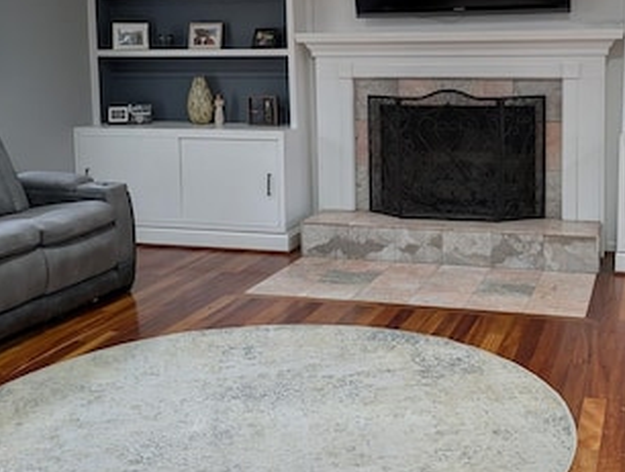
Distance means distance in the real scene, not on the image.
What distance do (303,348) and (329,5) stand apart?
2897 mm

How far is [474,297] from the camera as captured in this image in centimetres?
478

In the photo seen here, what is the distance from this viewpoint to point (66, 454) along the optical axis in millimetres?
3151

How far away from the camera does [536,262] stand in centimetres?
527

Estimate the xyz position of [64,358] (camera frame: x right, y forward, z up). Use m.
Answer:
(-1.07, 4.07, -0.52)

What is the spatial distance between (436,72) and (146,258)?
7.26 feet

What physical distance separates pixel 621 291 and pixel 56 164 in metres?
3.74

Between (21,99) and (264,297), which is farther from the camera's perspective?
(21,99)

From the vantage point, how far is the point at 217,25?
20.7 feet

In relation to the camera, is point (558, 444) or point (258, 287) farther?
point (258, 287)

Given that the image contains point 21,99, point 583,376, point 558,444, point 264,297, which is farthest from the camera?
point 21,99

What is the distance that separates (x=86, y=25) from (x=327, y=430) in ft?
13.7

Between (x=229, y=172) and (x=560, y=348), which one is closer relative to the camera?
(x=560, y=348)

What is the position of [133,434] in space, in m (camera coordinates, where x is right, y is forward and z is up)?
(-0.62, 3.28, -0.69)

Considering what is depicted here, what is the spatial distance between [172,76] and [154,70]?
152 millimetres

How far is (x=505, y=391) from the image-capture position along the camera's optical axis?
3.54 m

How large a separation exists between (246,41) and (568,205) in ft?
8.27

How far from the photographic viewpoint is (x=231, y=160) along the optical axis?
6.00 m

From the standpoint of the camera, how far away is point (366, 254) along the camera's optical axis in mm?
5679

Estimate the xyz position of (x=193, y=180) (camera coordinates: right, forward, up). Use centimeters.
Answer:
(-80, 613, 38)

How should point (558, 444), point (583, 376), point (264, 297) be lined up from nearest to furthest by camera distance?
point (558, 444) → point (583, 376) → point (264, 297)

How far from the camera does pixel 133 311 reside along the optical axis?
4.76 m

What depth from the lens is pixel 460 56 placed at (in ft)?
18.3
